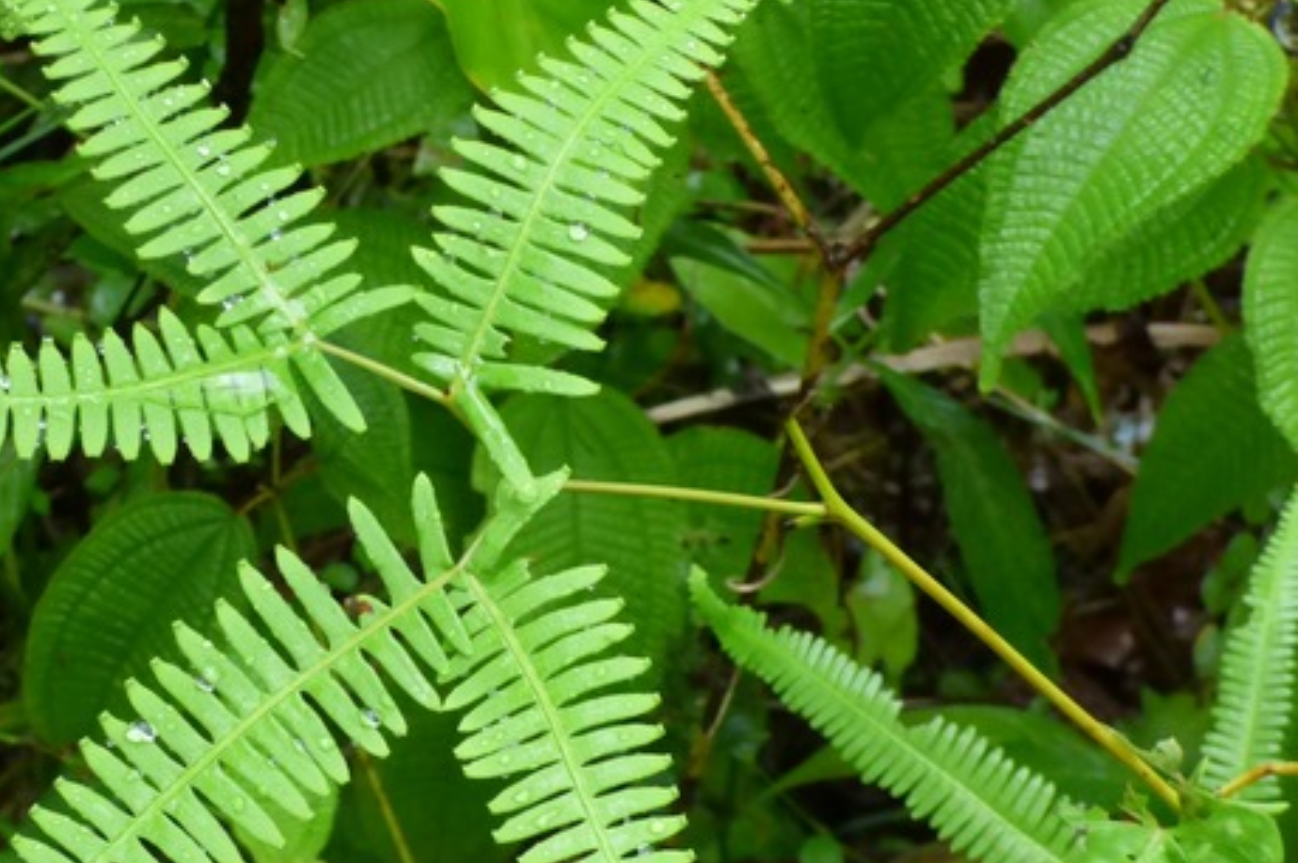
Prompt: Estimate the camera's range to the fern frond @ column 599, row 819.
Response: 0.651 meters.

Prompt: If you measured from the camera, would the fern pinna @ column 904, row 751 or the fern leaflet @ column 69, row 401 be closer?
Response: The fern leaflet.

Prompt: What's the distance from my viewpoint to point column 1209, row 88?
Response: 0.868 meters.

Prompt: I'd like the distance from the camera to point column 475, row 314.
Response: 0.717 meters.

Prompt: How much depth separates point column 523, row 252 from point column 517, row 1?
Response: 0.152 meters.

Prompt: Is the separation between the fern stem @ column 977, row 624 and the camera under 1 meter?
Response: Yes.

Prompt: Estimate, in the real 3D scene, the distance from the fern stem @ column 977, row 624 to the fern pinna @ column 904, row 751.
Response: 0.078 meters.

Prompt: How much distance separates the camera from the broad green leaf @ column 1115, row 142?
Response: 0.862 meters.

